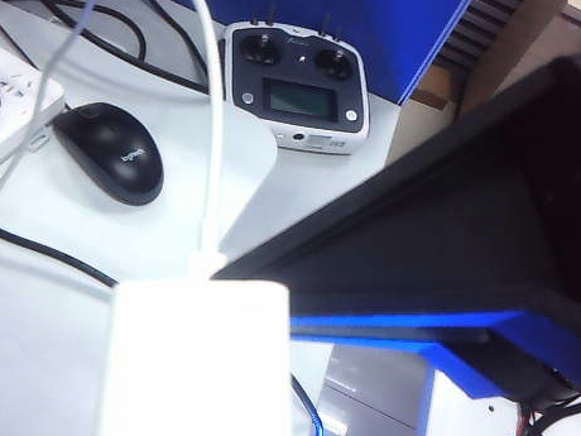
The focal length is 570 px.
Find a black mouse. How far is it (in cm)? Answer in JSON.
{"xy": [116, 151], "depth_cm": 45.7}
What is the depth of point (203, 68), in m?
0.668
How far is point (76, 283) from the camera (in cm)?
42.5
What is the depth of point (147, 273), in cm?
44.5
